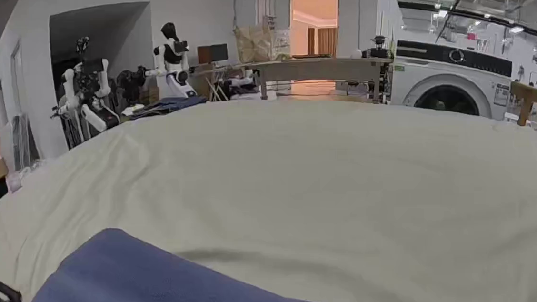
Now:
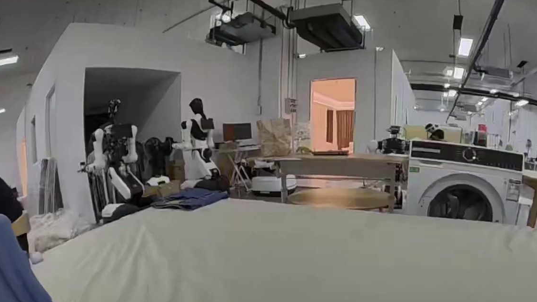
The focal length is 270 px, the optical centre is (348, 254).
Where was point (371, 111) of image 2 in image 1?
[354, 26]
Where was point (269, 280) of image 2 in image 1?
[249, 140]
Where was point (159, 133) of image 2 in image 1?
[130, 65]
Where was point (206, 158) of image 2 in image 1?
[181, 81]
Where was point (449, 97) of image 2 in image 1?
[439, 18]
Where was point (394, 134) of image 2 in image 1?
[379, 44]
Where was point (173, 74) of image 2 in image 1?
[141, 4]
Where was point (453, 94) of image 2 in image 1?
[443, 15]
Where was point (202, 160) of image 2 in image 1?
[177, 83]
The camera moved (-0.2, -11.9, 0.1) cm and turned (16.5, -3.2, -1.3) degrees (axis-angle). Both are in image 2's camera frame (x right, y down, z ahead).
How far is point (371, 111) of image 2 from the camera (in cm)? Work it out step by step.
In image 1: (354, 26)
Lens distortion: too large to triangulate
Depth by eye ≈ 564.2 cm
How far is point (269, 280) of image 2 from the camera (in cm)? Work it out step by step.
In image 1: (249, 140)
Lens distortion: too large to triangulate
Depth by eye ≈ 47.0 cm
